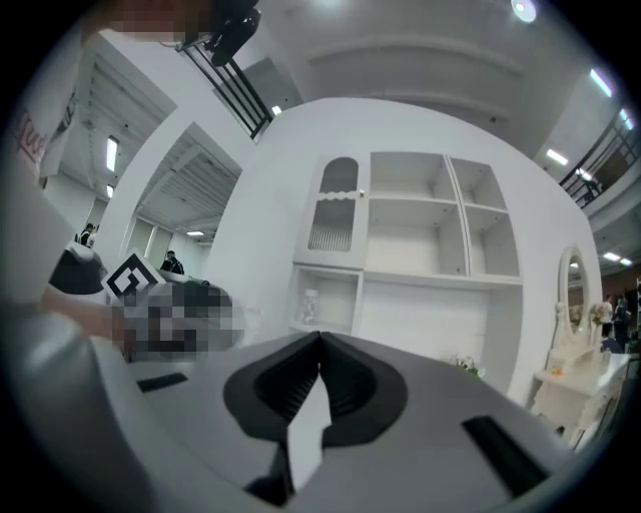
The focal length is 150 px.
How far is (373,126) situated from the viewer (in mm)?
1096

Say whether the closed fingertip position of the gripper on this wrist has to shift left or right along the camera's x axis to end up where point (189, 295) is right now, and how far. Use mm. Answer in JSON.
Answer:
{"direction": "left", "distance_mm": 596}

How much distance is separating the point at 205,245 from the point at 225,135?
5359mm

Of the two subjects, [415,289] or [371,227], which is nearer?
[415,289]

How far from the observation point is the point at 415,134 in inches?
37.21

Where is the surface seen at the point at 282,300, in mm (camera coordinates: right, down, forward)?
(-244, 259, 878)

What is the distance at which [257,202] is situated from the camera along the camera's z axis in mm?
1208

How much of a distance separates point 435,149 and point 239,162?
6.476 feet

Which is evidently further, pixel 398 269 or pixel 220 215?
pixel 220 215

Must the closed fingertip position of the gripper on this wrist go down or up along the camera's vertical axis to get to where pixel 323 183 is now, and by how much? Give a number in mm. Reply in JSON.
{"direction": "up", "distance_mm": 417}

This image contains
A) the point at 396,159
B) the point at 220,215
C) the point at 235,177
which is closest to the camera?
the point at 396,159

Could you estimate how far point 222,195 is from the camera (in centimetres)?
248.6

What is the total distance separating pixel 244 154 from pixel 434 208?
6.659 ft

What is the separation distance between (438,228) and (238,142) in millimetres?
2148

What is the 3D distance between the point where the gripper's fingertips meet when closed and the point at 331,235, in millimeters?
522

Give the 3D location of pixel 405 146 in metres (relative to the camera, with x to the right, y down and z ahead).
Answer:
(0.637, -0.863, 0.934)

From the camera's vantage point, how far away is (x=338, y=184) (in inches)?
26.51

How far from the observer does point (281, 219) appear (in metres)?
1.052

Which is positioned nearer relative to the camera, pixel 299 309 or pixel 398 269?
pixel 299 309

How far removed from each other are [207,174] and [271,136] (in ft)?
4.169

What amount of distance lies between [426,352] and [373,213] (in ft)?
2.426

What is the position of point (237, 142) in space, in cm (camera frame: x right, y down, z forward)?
(-101.1, -135.9, 139.0)

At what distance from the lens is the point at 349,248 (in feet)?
1.865

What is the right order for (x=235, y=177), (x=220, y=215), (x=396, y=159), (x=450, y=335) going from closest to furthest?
1. (x=450, y=335)
2. (x=396, y=159)
3. (x=235, y=177)
4. (x=220, y=215)

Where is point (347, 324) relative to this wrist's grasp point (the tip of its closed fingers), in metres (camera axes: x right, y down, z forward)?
(0.128, 0.286, 0.618)

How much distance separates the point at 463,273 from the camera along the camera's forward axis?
1.469ft

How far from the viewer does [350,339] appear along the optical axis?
96mm
